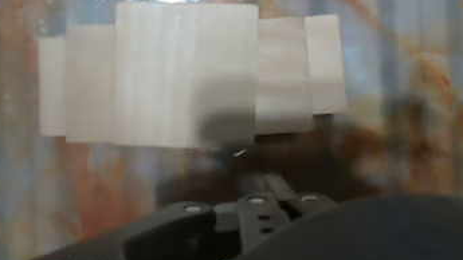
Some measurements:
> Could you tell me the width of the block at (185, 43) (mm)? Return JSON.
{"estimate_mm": 58}
